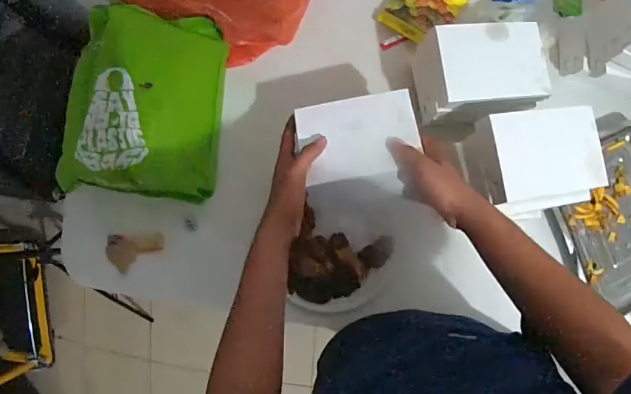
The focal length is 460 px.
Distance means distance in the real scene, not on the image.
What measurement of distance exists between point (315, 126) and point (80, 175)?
39.0 centimetres

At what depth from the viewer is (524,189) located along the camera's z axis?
0.543 m

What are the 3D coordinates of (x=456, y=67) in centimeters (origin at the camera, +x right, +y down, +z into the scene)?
(19.3, -18.8, 60.6)

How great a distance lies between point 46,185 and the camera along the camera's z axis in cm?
104.8

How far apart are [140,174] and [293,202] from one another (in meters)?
0.285

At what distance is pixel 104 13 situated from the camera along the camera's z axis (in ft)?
2.147

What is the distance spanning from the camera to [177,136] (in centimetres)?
69.4

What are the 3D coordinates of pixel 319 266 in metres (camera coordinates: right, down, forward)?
(0.005, 0.111, 0.725)

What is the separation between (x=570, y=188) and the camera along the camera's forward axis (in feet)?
1.769

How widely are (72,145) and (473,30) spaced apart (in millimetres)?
644

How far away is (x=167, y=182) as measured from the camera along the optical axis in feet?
2.299

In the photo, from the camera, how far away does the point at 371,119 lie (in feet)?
1.967

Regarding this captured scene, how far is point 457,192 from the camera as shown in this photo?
0.510 meters

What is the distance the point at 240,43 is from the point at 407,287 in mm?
491

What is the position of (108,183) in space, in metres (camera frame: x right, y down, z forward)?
(-0.336, -0.027, 0.675)

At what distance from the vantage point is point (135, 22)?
0.661 m
